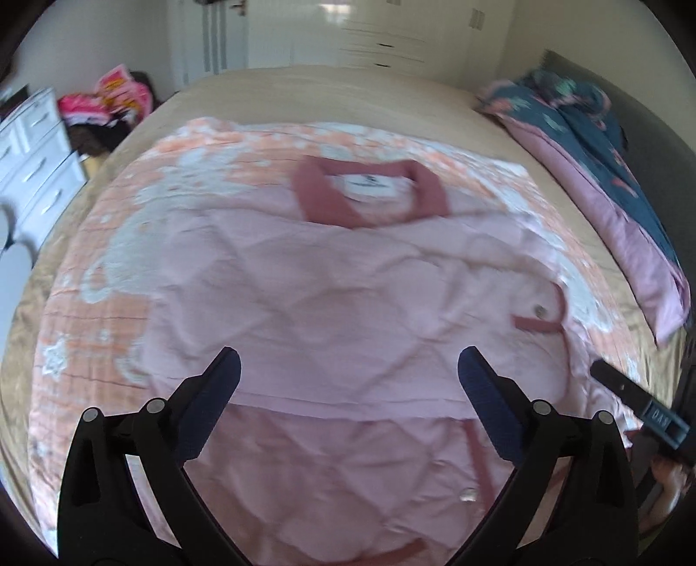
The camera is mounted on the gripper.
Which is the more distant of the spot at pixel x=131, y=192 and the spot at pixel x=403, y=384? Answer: the spot at pixel x=131, y=192
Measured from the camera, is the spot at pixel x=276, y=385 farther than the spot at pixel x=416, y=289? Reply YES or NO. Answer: NO
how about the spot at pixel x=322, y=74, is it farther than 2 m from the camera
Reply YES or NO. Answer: NO
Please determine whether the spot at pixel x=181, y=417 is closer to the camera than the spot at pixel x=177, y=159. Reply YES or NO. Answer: YES
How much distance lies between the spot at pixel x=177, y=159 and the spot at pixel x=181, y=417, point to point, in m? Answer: about 0.543 m
